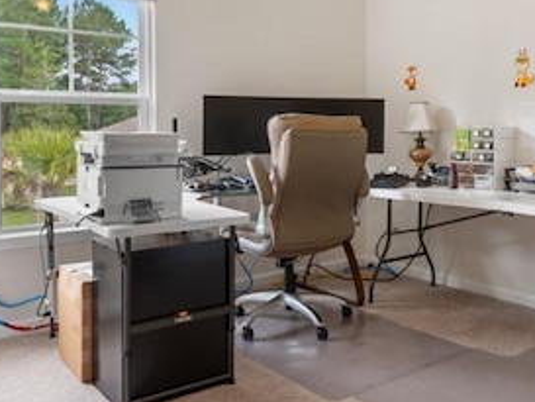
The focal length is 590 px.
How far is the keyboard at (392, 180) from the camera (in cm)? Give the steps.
Endpoints: (370, 179), (410, 180)
Physical size ≈ 25.6 cm
Size in the image = √((410 - 370)² + (180 - 179)²) = 40 px
Distance from the camera = focal length × physical size / size in the image = 590 × 25.6 / 40 = 377.6 cm
